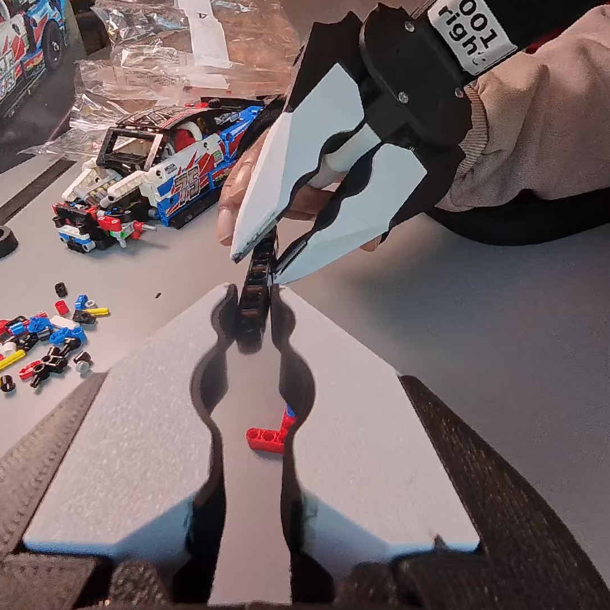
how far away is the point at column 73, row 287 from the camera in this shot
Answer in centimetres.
34
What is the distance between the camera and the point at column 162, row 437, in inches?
3
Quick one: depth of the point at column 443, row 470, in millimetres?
77
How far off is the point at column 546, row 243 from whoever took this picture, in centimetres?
34
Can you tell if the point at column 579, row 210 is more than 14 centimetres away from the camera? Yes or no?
Yes
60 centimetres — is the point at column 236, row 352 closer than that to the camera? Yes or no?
Yes
